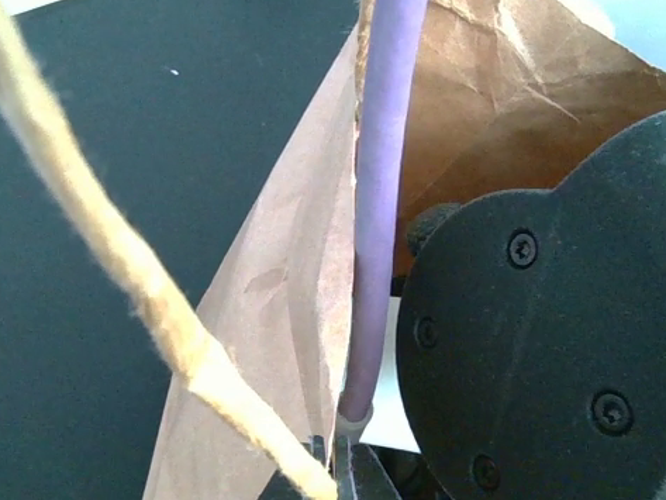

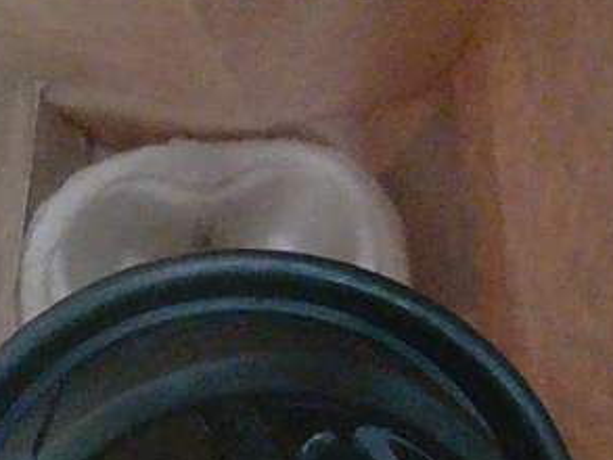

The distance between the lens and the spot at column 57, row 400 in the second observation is 0.090 m.
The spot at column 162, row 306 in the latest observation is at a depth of 0.098 m.
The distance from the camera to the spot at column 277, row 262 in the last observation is 0.100 m.
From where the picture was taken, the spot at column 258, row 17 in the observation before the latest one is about 0.672 m away.
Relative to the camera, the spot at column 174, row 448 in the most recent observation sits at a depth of 0.089 m.
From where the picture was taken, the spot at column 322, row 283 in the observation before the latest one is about 0.106 m away.
